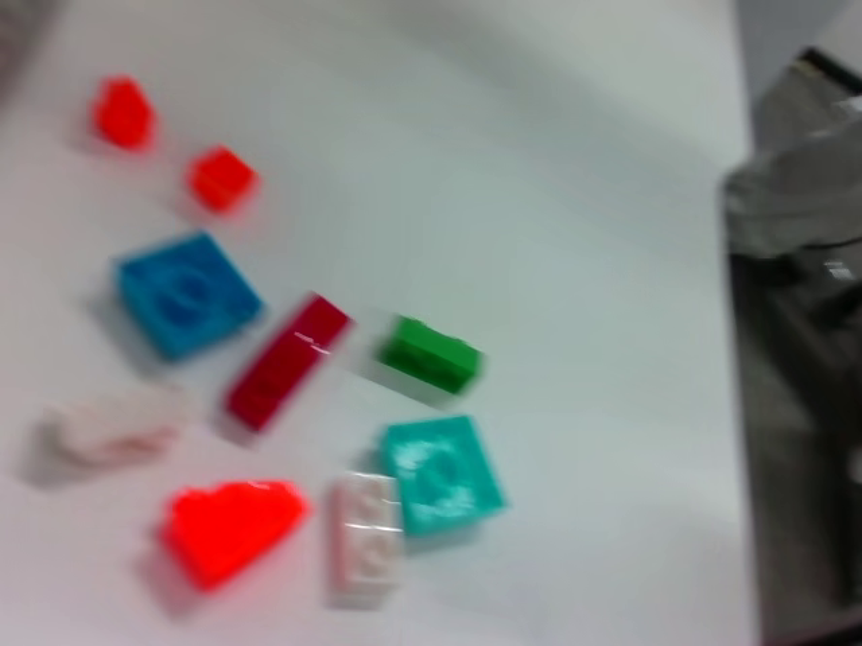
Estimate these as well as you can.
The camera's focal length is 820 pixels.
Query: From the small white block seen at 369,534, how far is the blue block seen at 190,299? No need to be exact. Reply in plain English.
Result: roughly 87 millimeters
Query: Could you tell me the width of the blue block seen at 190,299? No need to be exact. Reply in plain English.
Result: I'd estimate 33 millimeters.
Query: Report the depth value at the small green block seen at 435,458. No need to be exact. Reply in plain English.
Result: It's 248 millimeters away.
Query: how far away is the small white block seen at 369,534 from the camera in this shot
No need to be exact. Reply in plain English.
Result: Roughly 225 millimeters from the viewpoint.
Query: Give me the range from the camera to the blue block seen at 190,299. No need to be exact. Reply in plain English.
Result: I'd say 245 millimeters.
